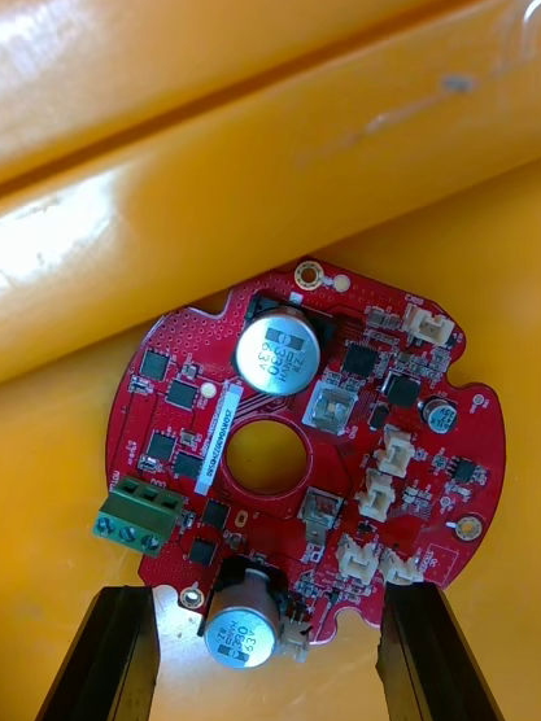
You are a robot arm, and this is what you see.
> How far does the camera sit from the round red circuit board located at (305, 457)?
4.7 inches
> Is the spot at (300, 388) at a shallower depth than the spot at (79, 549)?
Yes
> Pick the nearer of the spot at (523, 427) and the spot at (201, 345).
The spot at (201, 345)
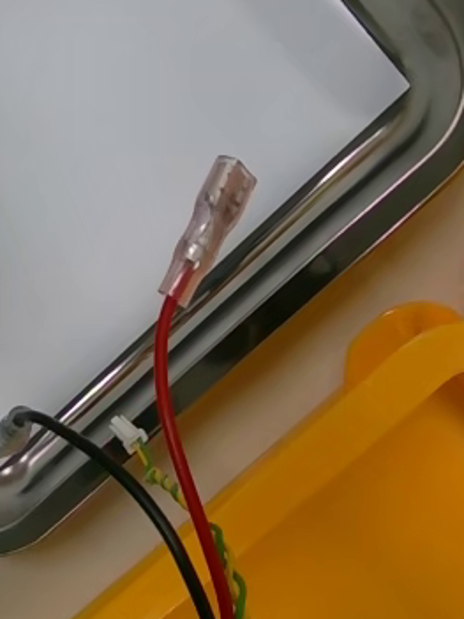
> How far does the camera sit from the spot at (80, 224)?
9.9 inches
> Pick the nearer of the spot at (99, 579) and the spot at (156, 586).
The spot at (156, 586)
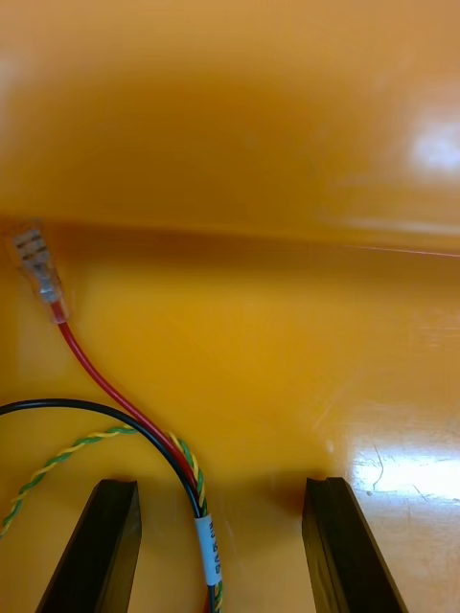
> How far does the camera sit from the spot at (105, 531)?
3.2 inches
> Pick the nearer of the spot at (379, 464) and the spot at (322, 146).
The spot at (322, 146)
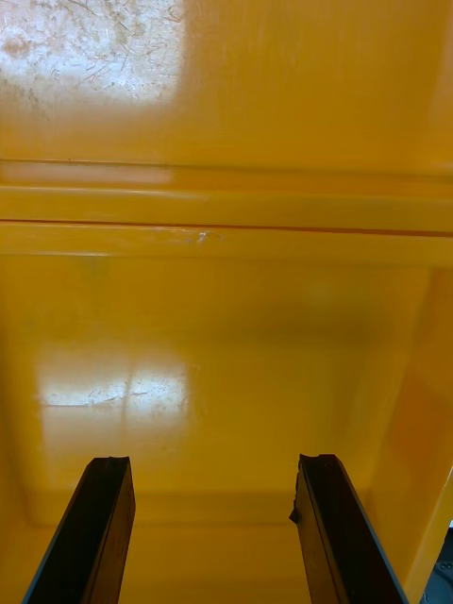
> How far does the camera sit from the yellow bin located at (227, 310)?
9.9 inches
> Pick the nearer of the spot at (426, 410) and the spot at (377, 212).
The spot at (377, 212)
